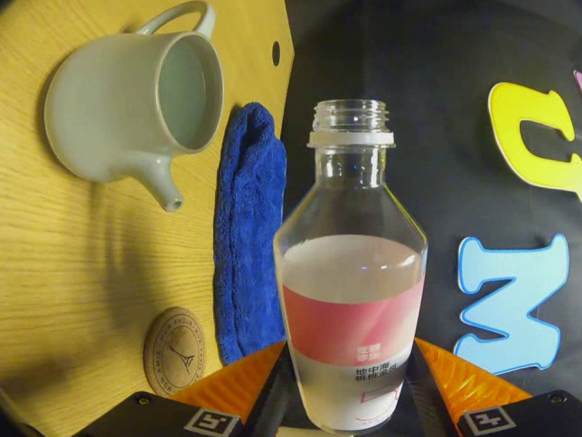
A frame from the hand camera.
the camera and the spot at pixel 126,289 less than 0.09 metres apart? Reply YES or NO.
NO
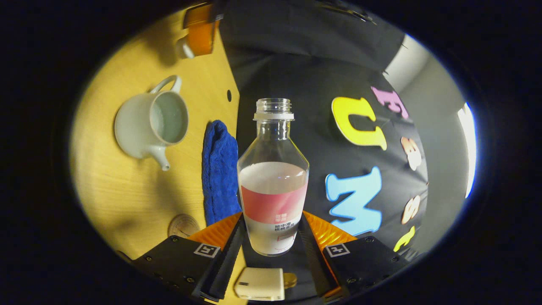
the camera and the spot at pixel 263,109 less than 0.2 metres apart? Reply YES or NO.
YES
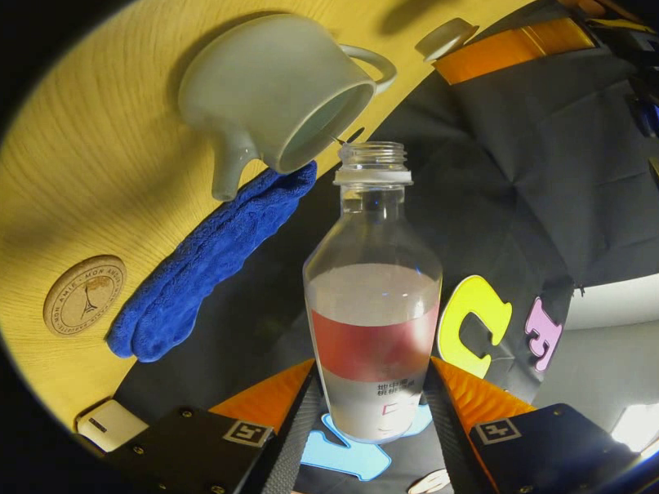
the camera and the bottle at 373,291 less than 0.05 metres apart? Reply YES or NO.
NO
